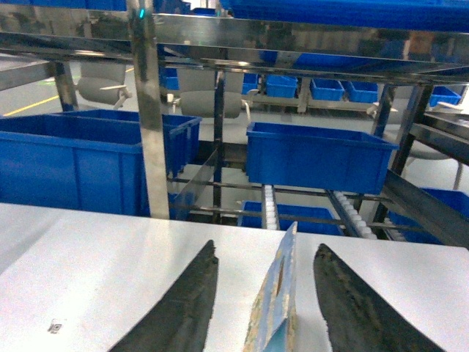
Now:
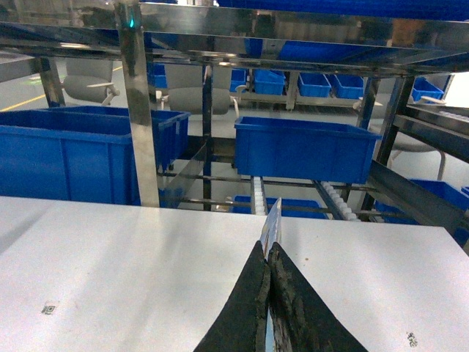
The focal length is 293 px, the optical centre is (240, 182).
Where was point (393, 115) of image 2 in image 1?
[410, 123]
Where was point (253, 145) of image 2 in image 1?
[264, 153]
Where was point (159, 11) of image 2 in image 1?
[173, 22]
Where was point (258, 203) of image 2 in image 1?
[269, 214]
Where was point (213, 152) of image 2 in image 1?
[224, 157]
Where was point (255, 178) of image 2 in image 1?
[266, 187]
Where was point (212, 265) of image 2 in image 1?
[222, 283]
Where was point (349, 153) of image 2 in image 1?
[363, 163]
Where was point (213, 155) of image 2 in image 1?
[224, 161]
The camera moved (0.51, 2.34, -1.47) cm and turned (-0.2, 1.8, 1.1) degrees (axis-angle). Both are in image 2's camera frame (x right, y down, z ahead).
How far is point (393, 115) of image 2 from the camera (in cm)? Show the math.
Match in image 1: (410, 123)
Lens distortion: small
Corrected for the turn = (410, 123) rotated by (0.2, -1.8, -1.1) degrees = (397, 120)
Parallax in y = 120 - 115 = 5 px, too small to triangulate
Depth ≈ 110.5 cm
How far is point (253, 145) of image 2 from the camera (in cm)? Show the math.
Match in image 1: (264, 153)
Lens distortion: small
Corrected for the turn = (264, 153) rotated by (0.2, -1.8, -1.1) degrees = (254, 152)
Parallax in y = 152 - 145 = 7 px, too small to triangulate
Depth ≈ 95.3 cm
